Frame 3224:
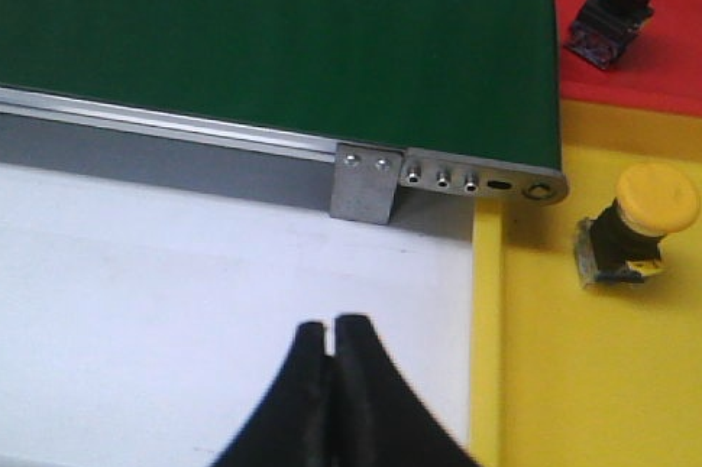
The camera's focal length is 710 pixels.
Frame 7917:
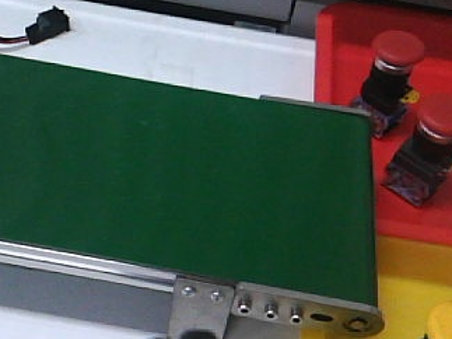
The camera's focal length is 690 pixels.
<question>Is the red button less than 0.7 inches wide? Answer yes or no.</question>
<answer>no</answer>
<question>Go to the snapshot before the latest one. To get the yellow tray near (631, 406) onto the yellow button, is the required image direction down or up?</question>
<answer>up</answer>
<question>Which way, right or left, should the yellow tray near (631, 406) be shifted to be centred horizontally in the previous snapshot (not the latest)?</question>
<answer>left</answer>
